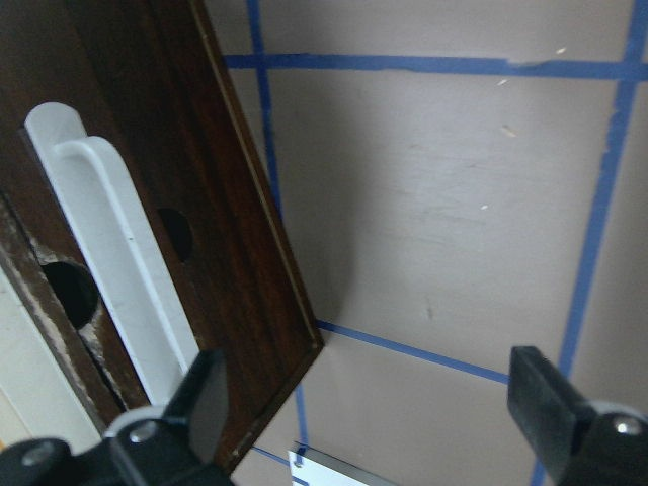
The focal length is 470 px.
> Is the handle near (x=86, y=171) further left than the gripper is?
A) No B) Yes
B
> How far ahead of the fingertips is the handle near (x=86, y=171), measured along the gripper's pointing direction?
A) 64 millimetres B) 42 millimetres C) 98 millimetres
C
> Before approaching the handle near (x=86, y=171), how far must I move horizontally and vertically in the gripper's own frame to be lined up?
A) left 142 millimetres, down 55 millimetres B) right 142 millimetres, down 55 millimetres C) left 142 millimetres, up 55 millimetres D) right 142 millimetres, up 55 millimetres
C
